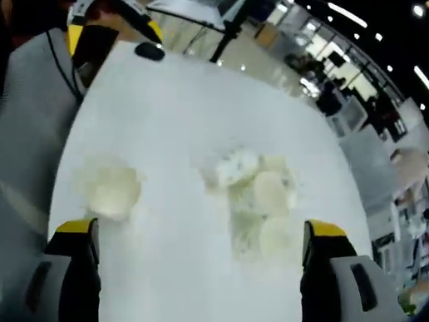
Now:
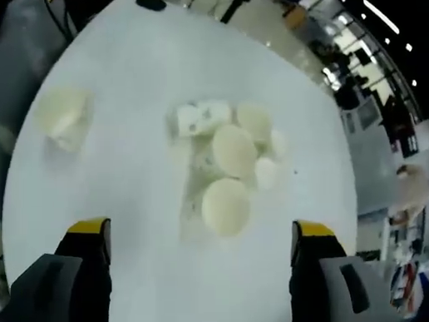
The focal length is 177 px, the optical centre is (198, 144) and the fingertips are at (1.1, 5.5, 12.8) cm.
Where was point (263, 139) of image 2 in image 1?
[286, 176]
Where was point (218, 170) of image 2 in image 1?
[261, 212]
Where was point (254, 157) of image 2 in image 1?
[284, 193]
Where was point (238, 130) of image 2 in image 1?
[268, 174]
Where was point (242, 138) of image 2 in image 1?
[273, 180]
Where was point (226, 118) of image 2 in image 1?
[255, 165]
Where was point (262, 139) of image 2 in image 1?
[285, 176]
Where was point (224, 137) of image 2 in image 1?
[261, 184]
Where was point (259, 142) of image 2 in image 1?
[284, 179]
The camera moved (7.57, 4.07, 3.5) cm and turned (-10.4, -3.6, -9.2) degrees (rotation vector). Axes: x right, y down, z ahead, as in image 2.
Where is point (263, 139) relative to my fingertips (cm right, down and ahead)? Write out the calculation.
In image 1: (286, 176)
Lens distortion: too large to triangulate
Estimated depth ~ 26.3 cm
Right of the camera ~ 10.0 cm
Down from the camera ~ -0.7 cm
Offset = (right, down, depth) - fingertips = (10.0, -0.7, 26.3) - (1.1, 5.5, 12.8) = (8.9, -6.2, 13.5) cm
Would the fingertips close on that exact spot? no
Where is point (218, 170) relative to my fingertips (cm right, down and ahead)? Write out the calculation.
In image 1: (261, 212)
Lens distortion: too large to triangulate
Estimated depth ~ 22.3 cm
Right of the camera = (x - centre x) * depth / focal length = (218 - 198) * 22.3 / 177 = 2.5 cm
Down from the camera = (y - centre y) * depth / focal length = (170 - 144) * 22.3 / 177 = 3.3 cm
Offset = (right, down, depth) - fingertips = (2.5, 3.3, 22.3) - (1.1, 5.5, 12.8) = (1.4, -2.2, 9.5) cm
Would the fingertips close on that exact spot? no
